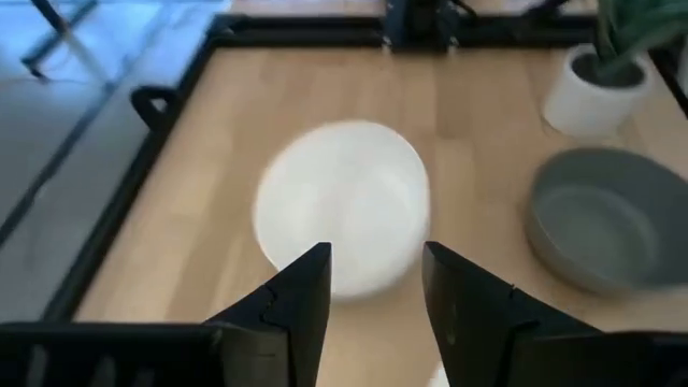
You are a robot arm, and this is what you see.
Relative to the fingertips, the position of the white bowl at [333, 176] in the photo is higher.
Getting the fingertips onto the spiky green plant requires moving 10.9 in to the right, 4.0 in up and 11.1 in forward.
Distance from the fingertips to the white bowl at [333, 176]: 8.9 in.
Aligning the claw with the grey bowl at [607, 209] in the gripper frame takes 11.0 in to the right and 3.5 in down.
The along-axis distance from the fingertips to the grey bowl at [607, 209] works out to 10.3 in.
